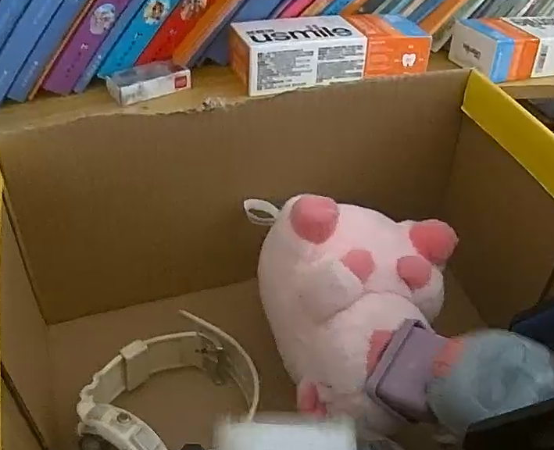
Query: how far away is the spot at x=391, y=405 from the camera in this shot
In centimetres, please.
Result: 20 centimetres
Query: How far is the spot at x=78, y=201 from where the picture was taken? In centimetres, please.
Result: 25 centimetres
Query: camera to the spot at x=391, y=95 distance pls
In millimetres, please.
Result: 272 millimetres
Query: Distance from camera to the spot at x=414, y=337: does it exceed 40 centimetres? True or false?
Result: False
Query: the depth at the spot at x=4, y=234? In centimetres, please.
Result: 22 centimetres
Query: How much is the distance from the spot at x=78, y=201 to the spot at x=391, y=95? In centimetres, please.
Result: 15 centimetres
